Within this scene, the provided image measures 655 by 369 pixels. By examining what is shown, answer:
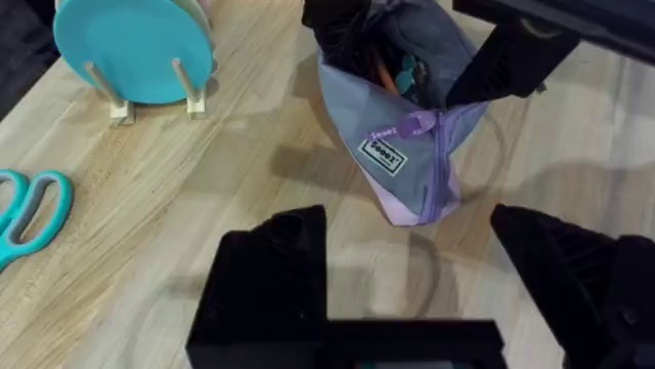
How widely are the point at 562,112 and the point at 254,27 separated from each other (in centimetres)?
34.5

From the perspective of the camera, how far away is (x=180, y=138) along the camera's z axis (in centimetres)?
35.3

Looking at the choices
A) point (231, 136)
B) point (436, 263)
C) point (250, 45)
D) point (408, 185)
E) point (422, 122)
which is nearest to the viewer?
point (422, 122)

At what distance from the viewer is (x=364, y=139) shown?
31.5cm

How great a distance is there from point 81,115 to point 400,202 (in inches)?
12.11

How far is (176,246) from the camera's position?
1.052 ft

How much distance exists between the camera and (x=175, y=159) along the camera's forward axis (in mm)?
346

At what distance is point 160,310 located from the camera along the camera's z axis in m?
0.303

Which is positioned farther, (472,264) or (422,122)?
(472,264)

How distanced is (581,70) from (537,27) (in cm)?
28.1

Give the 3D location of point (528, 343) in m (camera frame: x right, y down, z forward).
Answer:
(0.175, 0.133, 0.320)

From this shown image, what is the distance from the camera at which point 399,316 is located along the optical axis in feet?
1.043

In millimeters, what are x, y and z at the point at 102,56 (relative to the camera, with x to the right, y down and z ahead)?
(-179, -106, 301)

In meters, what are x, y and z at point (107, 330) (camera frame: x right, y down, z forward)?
(-0.172, 0.112, 0.295)

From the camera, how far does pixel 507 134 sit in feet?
1.267

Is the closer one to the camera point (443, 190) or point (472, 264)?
point (443, 190)

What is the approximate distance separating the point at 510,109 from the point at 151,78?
356 mm

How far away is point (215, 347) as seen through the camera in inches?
3.94

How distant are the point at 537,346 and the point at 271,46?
381 mm

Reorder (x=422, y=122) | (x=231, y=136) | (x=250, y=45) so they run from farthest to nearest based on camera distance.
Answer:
(x=250, y=45) > (x=231, y=136) > (x=422, y=122)

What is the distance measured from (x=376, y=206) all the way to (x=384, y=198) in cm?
1.8

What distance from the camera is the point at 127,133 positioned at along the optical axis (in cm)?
35.0
